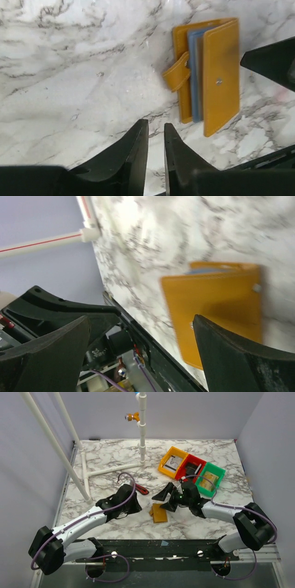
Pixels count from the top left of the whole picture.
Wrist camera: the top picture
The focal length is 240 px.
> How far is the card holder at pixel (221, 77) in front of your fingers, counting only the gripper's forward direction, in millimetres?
85 millimetres
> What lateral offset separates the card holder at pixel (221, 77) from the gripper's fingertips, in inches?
2.4 inches to the right
